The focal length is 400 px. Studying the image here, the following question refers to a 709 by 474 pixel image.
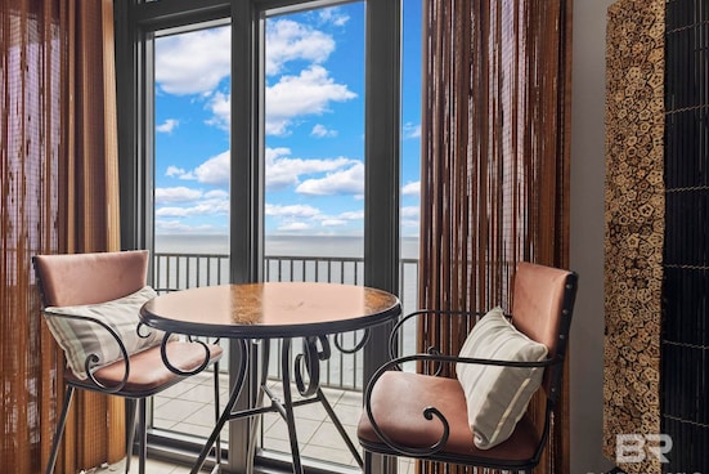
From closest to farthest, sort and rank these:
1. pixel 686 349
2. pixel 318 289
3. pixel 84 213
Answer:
1. pixel 686 349
2. pixel 318 289
3. pixel 84 213

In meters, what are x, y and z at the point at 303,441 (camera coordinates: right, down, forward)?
(-0.31, 1.21, 2.35)

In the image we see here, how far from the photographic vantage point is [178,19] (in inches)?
85.8

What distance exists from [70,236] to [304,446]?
5.57 ft

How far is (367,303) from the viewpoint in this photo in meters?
1.30

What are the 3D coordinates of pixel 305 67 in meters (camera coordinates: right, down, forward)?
(-0.40, -1.37, 3.27)

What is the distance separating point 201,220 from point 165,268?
112 cm

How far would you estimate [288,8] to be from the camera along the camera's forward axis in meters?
2.04

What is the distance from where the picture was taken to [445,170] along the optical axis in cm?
170

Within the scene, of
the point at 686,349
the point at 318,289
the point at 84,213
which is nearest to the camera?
the point at 686,349

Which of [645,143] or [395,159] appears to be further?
[395,159]

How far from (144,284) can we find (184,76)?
165 cm

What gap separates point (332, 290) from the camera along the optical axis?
157 centimetres

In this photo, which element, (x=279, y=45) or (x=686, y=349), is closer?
(x=686, y=349)

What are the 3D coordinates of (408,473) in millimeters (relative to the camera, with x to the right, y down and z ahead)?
(276, 1222, 2077)

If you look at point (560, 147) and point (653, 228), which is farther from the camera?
point (560, 147)

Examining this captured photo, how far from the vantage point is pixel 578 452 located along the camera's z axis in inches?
67.3

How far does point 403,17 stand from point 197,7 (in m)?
1.08

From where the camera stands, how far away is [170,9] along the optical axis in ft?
6.97

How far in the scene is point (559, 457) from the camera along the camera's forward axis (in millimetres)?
1568

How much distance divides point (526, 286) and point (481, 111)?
0.75 metres

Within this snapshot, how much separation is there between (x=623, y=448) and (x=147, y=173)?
2532mm

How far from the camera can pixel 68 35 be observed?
195 centimetres
